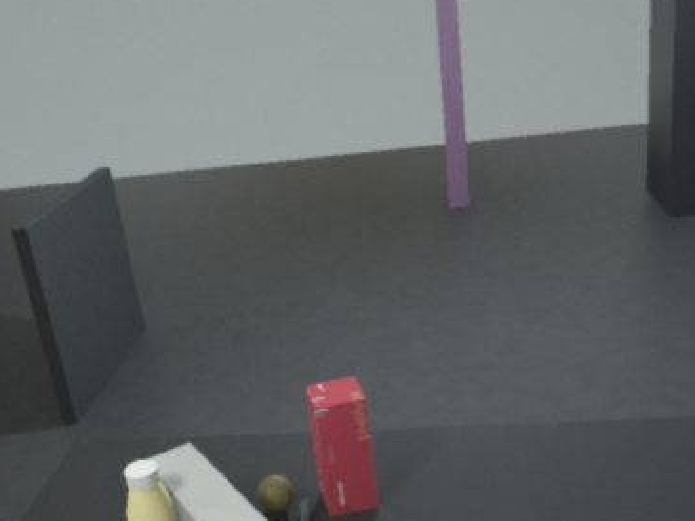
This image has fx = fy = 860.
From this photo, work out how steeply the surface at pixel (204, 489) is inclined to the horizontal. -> 0°
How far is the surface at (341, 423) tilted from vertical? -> 0°
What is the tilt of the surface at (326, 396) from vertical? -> 89°
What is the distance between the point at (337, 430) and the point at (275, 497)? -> 10 centimetres
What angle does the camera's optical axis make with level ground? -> 19°
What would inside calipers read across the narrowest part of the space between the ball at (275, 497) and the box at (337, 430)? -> 3 centimetres
